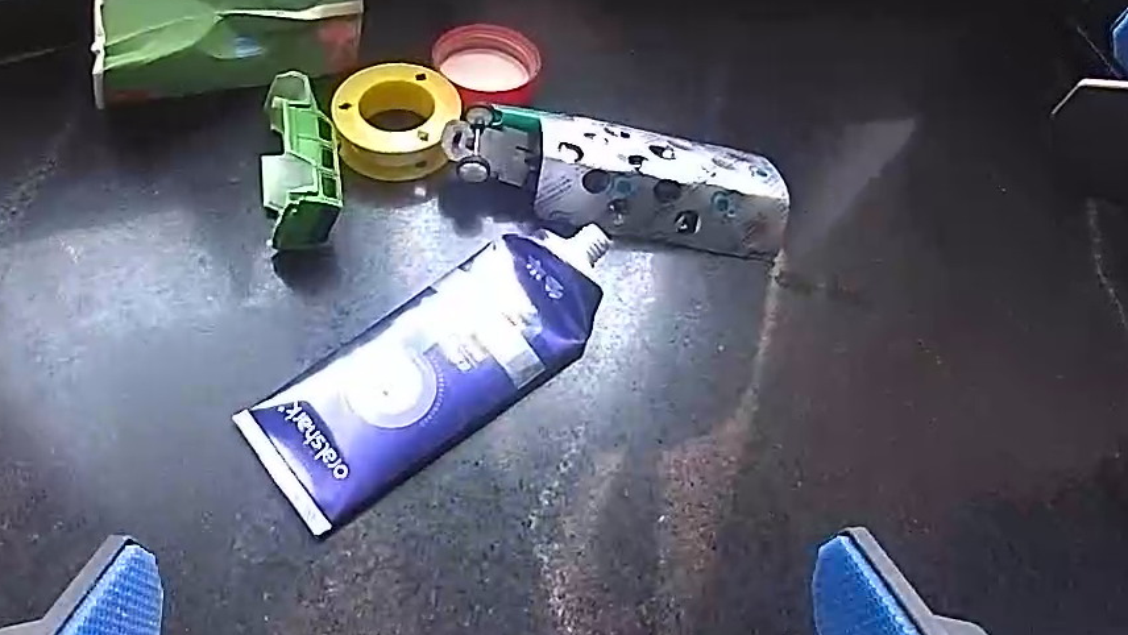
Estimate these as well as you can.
> Seen by the camera, which item is not farther left, the silver spotted tube at pixel (642, 203) or the blue toothpaste tube at pixel (424, 387)?
the silver spotted tube
> If I'm facing the camera, should I look to my right or left of the blue toothpaste tube at pixel (424, 387) to find the silver spotted tube at pixel (642, 203)?
left
